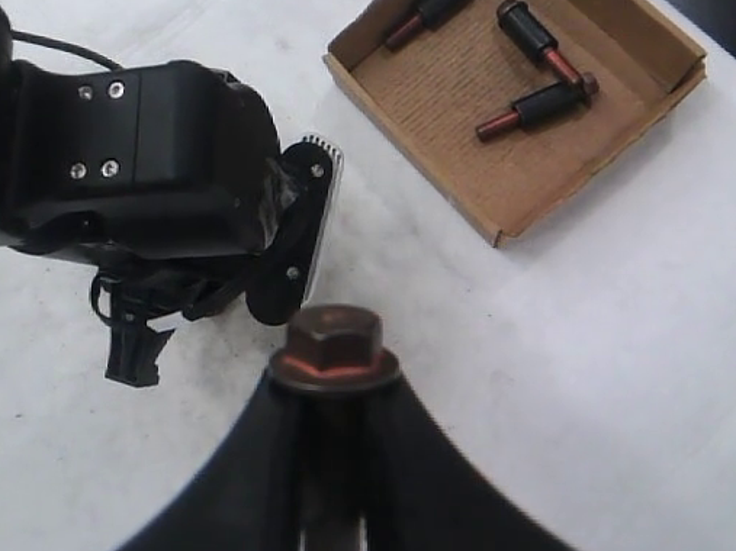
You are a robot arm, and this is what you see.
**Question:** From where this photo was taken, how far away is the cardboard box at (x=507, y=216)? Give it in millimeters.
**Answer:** ~429 mm

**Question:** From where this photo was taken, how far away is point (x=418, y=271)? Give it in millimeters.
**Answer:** ~430 mm

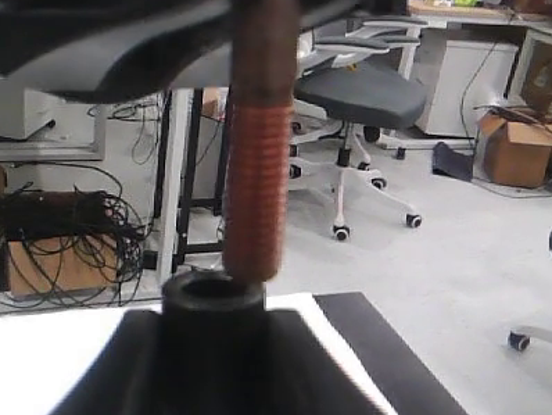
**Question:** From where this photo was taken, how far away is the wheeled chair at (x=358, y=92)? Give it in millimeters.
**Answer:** ~2678 mm

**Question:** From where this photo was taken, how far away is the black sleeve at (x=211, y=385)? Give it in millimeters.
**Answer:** ~105 mm

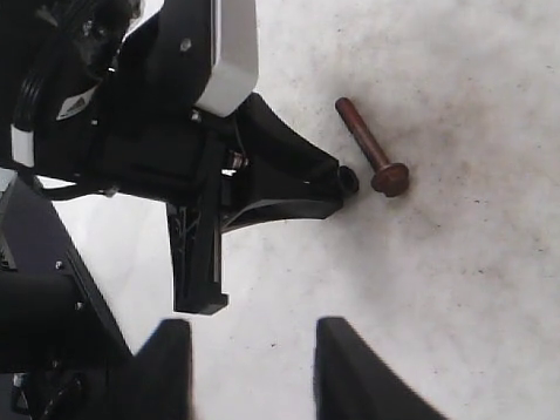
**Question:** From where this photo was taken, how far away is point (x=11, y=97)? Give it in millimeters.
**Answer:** ~204 mm

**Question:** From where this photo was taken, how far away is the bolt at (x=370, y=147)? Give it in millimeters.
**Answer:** ~317 mm

